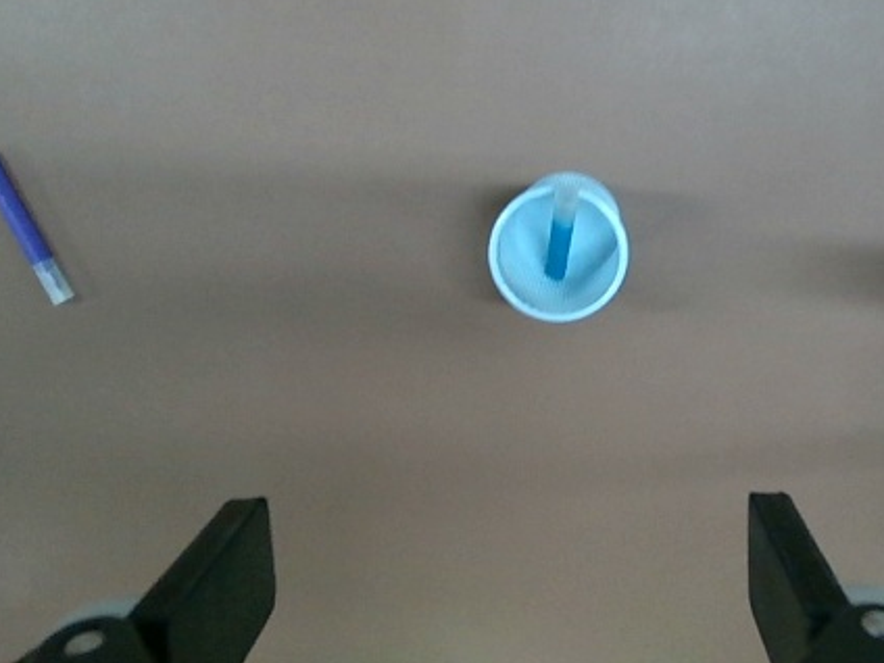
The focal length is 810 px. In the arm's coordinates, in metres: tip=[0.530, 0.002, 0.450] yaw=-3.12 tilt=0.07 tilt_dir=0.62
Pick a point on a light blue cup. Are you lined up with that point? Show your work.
Light blue cup: at (520, 240)
Spot straight below the gripper: (577, 206)
Error right in the image ≈ -0.042 m
Error up in the image ≈ -0.025 m
Image right, in the arm's axes = (cos(yaw), sin(yaw)) = (cos(-3.12), sin(-3.12)) = (-1.000, -0.022)
Image up, in the arm's axes = (-sin(yaw), cos(yaw)) = (0.022, -1.000)
Move = error right × image right + error up × image up = -0.042 × (-1.000, -0.022) + (-0.025) × (0.022, -1.000) = (0.041, 0.026) m
Target = tip + move = (0.530, 0.002) + (0.041, 0.026) = (0.571, 0.028) m
Distance to move = √(0.041² + 0.026²) = 0.049 m
Lined up (within 0.02 m)? 0.049 ≥ 0.02, so no
